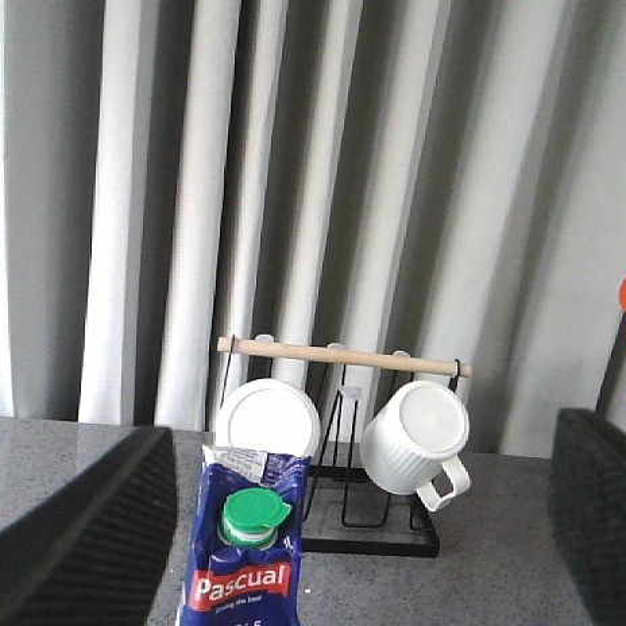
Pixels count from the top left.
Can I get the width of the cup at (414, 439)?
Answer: 10.3 centimeters
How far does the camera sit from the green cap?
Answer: 34.9 centimeters
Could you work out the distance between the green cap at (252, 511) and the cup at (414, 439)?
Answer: 25.8 centimeters
